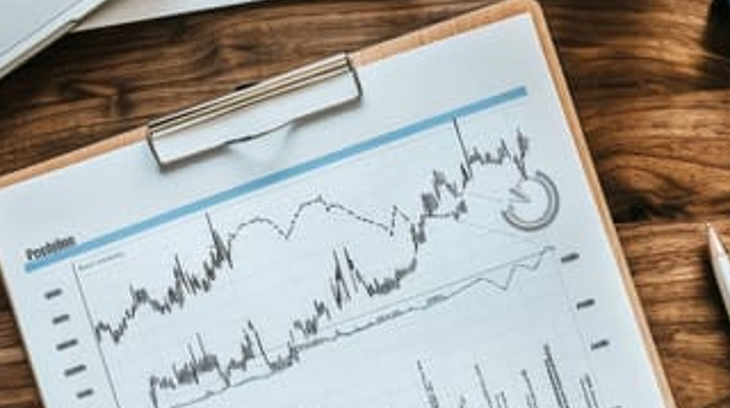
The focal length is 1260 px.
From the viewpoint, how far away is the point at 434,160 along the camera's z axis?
2.49 feet

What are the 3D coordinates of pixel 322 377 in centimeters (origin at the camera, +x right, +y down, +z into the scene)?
(-2, 10, 75)

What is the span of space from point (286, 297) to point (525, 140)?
172mm

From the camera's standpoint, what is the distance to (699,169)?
30.1 inches

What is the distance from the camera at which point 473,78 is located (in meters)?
0.76

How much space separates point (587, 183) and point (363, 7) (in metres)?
0.17

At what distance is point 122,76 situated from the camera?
30.8 inches

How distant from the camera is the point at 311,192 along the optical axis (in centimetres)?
76

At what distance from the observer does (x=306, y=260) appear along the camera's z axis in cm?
76

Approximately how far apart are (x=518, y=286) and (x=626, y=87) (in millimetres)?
140

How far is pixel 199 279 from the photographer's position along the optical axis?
0.76m

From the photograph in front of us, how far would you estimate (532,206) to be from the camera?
0.75 m

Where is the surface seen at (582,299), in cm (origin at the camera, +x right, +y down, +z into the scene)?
(13, 6, 75)

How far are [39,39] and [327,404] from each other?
0.90 feet

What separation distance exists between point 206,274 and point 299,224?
2.5 inches

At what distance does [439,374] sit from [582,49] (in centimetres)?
22

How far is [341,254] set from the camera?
758 mm

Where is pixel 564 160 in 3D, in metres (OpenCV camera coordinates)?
(0.12, -0.03, 0.75)
